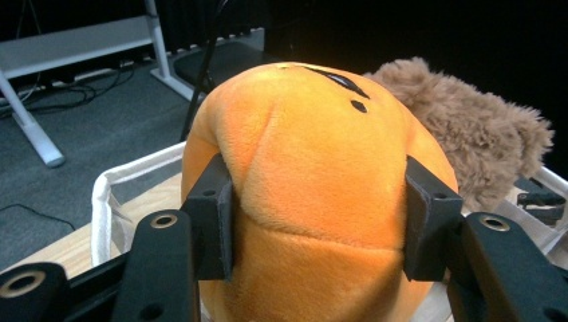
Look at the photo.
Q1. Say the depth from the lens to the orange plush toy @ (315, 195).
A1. 7.5 centimeters.

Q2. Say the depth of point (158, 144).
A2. 141.4 centimeters.

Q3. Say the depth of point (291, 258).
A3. 7.3 centimeters.

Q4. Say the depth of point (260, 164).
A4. 7.7 centimeters.

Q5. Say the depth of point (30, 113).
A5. 140.9 centimeters.

